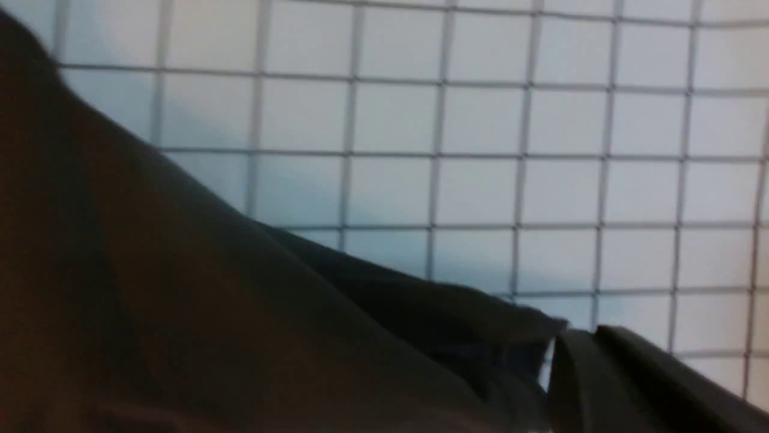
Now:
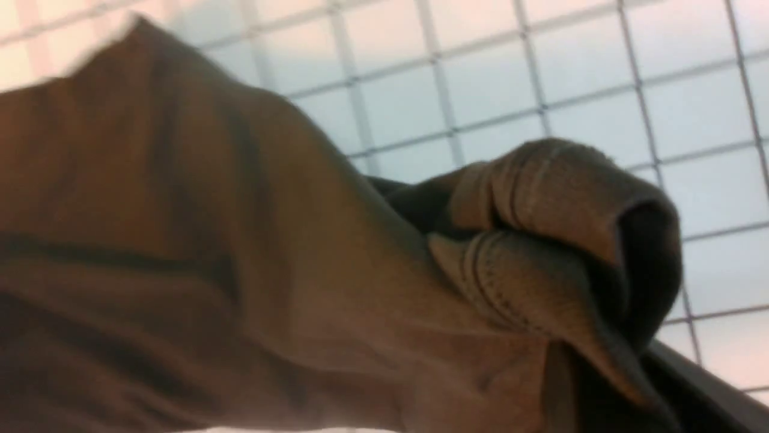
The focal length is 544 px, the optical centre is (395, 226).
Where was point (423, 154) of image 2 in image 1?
[400, 242]
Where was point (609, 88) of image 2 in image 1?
[583, 219]
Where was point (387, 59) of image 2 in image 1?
[383, 136]
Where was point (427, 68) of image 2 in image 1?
[422, 157]
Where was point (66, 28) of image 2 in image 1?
out of view
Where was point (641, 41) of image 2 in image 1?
[618, 184]
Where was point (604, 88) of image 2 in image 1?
[579, 218]
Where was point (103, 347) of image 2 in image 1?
out of view
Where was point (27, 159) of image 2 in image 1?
out of view
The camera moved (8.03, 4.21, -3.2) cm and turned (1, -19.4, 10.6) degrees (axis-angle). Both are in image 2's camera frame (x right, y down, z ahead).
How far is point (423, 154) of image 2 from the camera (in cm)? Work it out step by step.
In image 1: (400, 242)
Lens distortion: small
With the camera's turn undone = (400, 242) rotated by (-1, 19.4, -10.6) degrees = (595, 234)
Shift in x = 595 - 423 = 172 px
Pixels from centre = 595 - 395 = 200 px
Depth = (focal length × move right - pixels from centre × move ahead) / shift = (544 × 8.03 - 200 × (-3.2)) / 172 = (4368.32 - (-640)) / 172 = 5008.32 / 172 = 29.1 cm
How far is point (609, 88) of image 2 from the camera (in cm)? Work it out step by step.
In image 1: (583, 219)
Lens distortion: small
With the camera's turn undone = (583, 219) rotated by (-1, 19.4, -10.6) degrees = (821, 167)
Shift in x = 821 - 609 = 212 px
Pixels from centre = 821 - 395 = 426 px
Depth = (focal length × move right - pixels from centre × move ahead) / shift = (544 × 8.03 - 426 × (-3.2)) / 212 = (4368.32 - (-1363.2)) / 212 = 5731.52 / 212 = 27.0 cm
